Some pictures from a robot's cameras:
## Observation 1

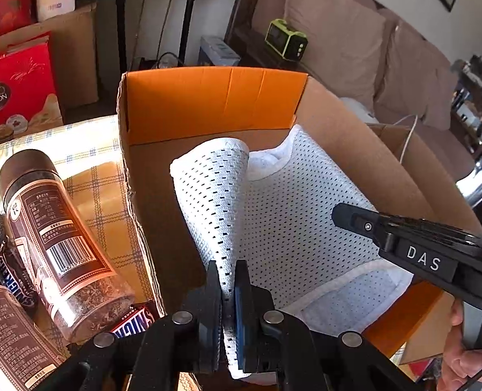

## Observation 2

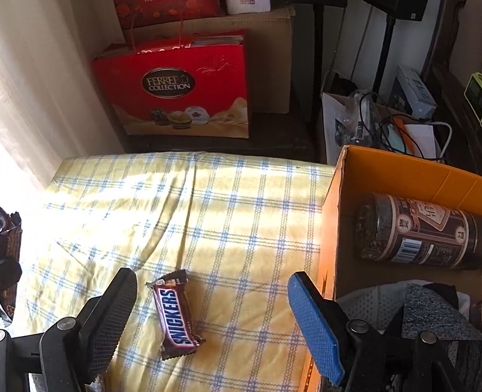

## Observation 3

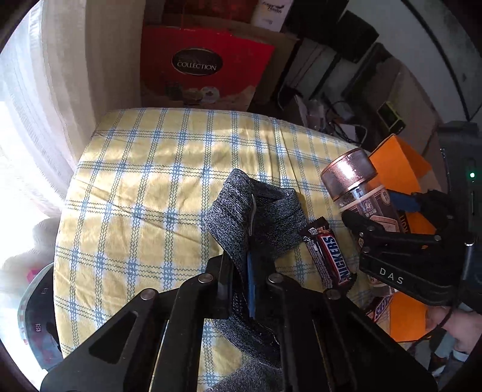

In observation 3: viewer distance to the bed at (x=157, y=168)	0.16 m
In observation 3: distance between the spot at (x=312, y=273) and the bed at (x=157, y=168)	0.18 m
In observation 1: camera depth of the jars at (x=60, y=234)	0.13 m
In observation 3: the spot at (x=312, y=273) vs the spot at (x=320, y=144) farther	the spot at (x=320, y=144)
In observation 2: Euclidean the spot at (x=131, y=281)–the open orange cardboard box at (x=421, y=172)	0.25 m
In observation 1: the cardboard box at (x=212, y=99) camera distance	0.28 m
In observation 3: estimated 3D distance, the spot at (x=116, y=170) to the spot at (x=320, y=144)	0.27 m
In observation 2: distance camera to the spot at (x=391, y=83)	0.81 m
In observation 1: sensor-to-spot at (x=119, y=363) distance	0.06 m
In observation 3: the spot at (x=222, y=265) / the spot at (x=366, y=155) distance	0.17 m
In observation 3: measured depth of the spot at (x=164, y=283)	0.12 m
